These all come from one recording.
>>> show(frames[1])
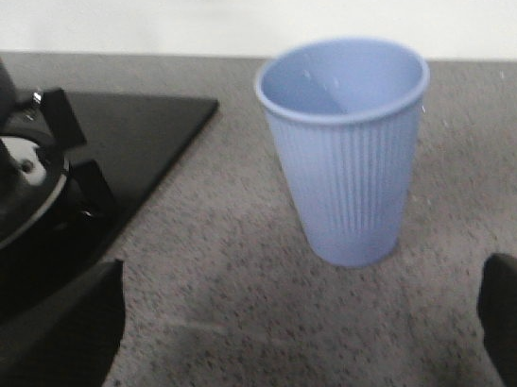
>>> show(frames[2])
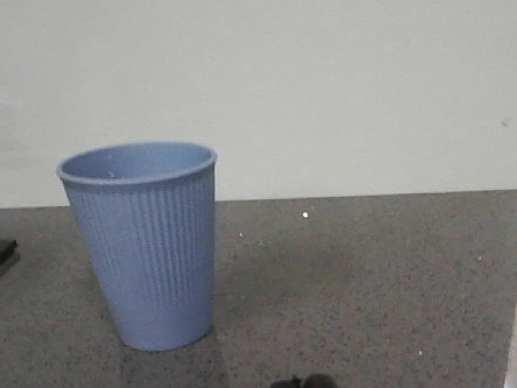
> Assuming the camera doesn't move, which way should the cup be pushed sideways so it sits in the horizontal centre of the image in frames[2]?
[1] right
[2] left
[1] right
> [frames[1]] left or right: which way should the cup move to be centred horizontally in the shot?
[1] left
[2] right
[1] left
